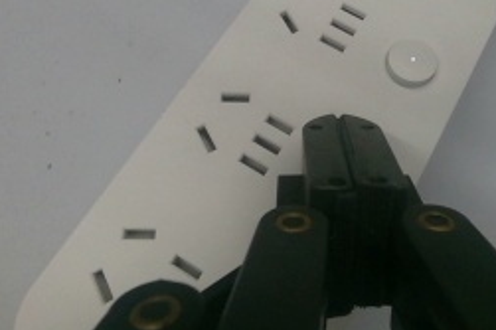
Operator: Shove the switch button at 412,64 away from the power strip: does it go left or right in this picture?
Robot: right
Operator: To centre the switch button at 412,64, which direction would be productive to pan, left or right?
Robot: right
